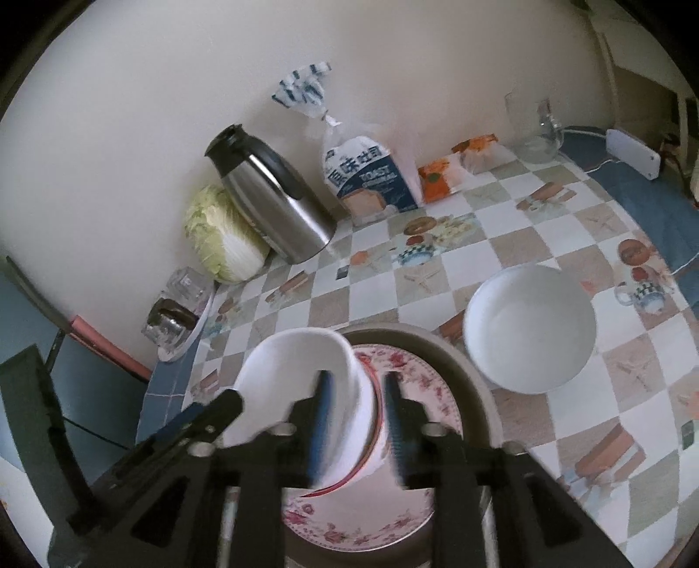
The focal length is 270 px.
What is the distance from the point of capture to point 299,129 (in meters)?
0.406

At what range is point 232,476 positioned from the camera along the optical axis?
0.062 metres

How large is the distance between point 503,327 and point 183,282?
687 mm

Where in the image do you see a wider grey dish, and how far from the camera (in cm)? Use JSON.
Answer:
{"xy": [441, 350], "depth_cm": 20.1}

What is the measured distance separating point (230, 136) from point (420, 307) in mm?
378

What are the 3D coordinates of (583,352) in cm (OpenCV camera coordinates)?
(17.0, 3.3, 14.4)

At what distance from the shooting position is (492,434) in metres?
0.145

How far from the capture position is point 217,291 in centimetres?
62.5

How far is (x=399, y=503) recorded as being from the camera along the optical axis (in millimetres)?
163

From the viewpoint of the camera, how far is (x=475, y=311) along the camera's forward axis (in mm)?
211

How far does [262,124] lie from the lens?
1.292ft

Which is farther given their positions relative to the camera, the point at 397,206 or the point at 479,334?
the point at 397,206

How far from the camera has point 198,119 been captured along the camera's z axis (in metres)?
0.365

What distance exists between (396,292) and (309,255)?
215 millimetres

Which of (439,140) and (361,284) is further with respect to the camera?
(439,140)

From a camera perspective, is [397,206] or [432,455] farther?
[397,206]

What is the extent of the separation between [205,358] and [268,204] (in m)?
0.326

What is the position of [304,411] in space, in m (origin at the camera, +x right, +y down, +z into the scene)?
(-0.018, 0.038, 0.092)
